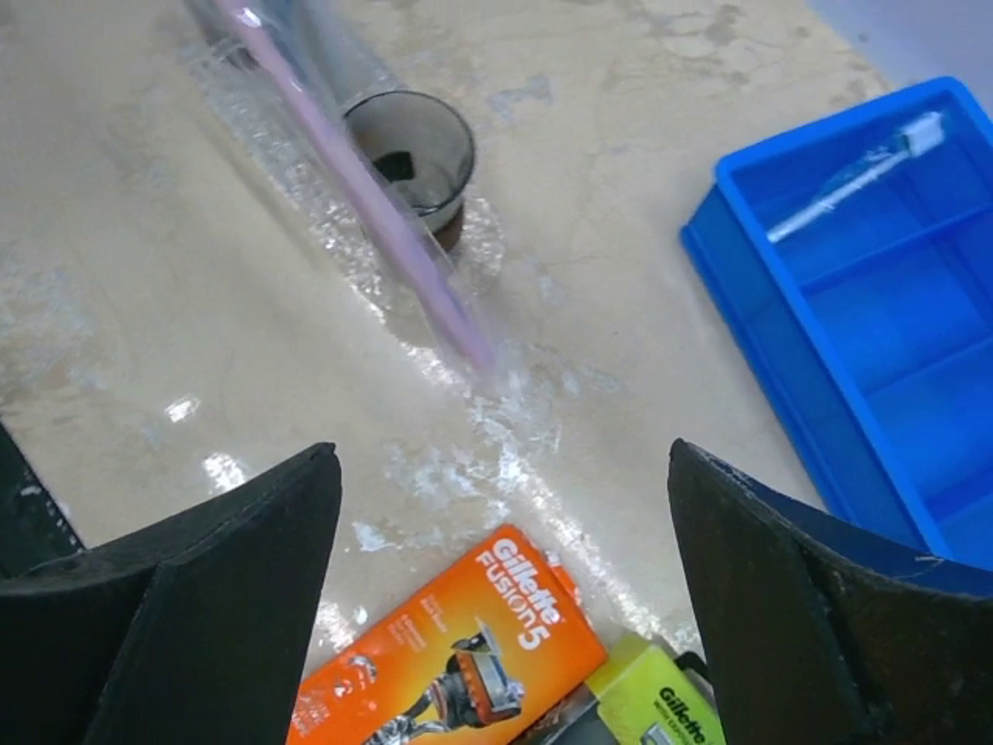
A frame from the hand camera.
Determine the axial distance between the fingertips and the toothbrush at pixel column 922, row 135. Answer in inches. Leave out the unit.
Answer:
12.5
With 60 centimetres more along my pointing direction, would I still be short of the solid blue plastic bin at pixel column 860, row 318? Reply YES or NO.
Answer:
NO
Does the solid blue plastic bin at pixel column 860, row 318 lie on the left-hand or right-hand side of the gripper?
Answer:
right
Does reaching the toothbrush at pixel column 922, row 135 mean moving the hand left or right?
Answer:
right
